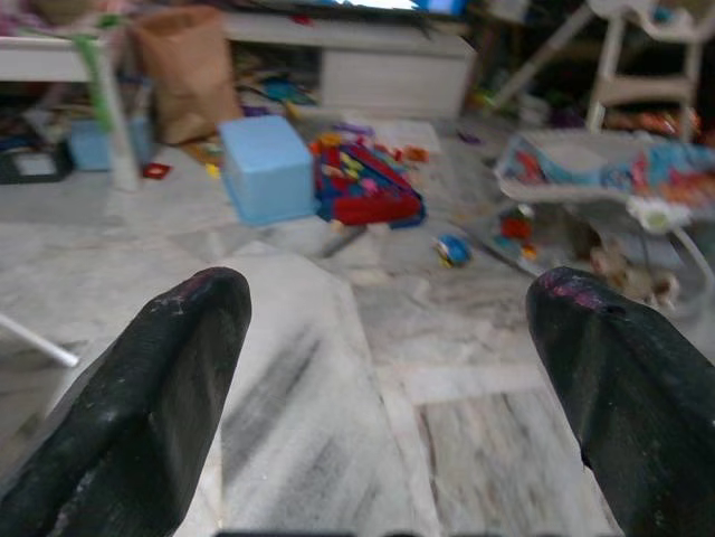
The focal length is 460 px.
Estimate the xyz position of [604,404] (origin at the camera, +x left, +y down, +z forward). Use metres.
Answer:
(-0.040, 0.022, 0.073)

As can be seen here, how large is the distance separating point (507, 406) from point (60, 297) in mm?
1026

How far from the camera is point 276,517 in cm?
76.8

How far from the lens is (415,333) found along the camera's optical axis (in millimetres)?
1074

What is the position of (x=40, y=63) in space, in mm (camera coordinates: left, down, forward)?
(749, -483, 1075)

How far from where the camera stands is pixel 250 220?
4.221ft

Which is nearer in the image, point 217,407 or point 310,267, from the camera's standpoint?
point 217,407

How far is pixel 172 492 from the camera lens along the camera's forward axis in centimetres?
6.8

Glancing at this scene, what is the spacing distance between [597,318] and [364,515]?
82.9cm

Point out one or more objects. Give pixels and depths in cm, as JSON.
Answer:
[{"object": "blue box", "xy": [266, 170], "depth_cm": 120.2}]

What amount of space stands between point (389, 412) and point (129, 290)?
0.668 m

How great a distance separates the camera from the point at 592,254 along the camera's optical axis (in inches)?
51.37

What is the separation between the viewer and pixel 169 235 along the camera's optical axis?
1.224m

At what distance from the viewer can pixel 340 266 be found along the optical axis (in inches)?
47.43

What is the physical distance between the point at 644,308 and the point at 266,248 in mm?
1190

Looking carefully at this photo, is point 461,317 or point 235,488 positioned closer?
point 235,488

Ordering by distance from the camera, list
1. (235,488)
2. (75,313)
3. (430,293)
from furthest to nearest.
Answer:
(430,293), (75,313), (235,488)

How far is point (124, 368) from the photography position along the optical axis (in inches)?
2.41
